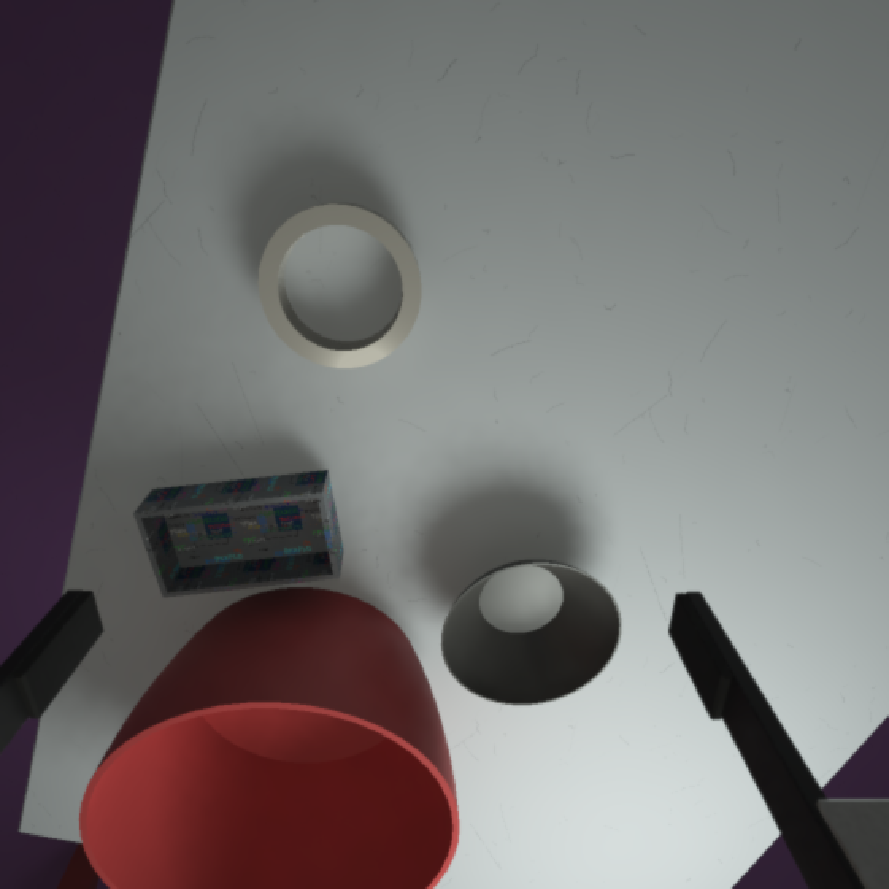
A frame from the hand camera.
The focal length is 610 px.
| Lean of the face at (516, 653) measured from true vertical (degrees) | 40 |
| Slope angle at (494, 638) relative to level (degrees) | 48 |
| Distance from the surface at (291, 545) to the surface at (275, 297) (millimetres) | 193 |
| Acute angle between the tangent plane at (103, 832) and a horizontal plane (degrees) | 88 |
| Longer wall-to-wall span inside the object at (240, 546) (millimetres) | 121 |
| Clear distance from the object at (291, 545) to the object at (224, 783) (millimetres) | 18 |
